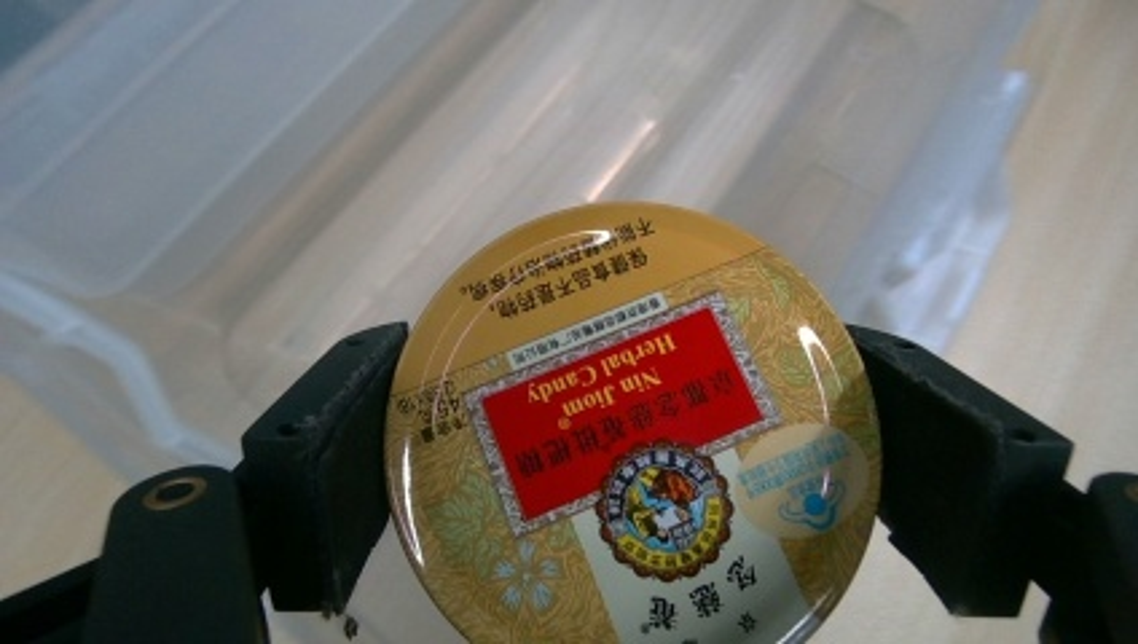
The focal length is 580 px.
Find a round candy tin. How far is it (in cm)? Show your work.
Location: (634, 454)
Endpoints: (387, 422), (873, 422)
Span in the image = 873 - 387 = 486 px
Real span ~ 6.6 cm
Distance = focal length * real span / span in the image = 580 * 6.6 / 486 = 7.9 cm
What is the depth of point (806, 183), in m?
0.245
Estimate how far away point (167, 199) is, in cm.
25.1
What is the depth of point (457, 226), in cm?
24.2
